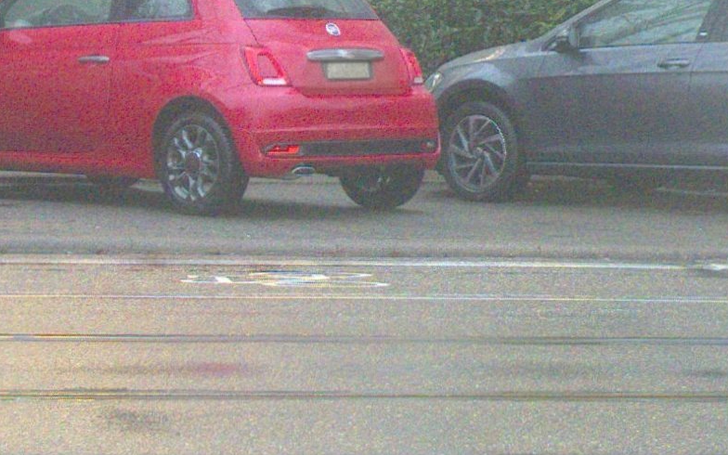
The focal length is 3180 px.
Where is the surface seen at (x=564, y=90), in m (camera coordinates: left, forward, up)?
(-1.17, 18.63, 0.80)

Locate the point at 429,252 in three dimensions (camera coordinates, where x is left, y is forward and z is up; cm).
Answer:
(-32, 1559, -12)

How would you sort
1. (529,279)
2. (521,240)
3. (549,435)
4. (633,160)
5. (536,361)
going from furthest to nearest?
(633,160), (521,240), (529,279), (536,361), (549,435)

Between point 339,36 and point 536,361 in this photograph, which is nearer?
point 536,361

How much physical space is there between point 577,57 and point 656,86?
2.60ft

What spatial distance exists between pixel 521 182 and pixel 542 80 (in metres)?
0.62

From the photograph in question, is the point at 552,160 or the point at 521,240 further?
the point at 552,160

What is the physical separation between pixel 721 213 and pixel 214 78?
3.22 meters

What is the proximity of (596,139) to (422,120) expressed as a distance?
1.42 m

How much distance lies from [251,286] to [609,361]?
2.76 m

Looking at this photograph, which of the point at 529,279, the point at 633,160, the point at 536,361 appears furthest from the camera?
the point at 633,160

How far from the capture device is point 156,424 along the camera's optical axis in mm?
9555

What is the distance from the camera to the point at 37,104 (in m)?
18.2

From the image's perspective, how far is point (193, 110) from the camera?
17.4m

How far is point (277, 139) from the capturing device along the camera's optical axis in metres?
16.9

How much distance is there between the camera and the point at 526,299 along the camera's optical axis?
13642 millimetres

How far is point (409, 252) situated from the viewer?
15565mm

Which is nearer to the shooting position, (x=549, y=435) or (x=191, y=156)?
(x=549, y=435)

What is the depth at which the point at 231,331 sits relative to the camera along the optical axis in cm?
1192

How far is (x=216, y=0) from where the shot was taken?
686 inches

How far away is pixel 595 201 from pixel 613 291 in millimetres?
5060

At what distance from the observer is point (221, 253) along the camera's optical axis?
1540cm

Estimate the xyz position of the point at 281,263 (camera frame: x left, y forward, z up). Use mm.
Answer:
(389, 15111, -166)
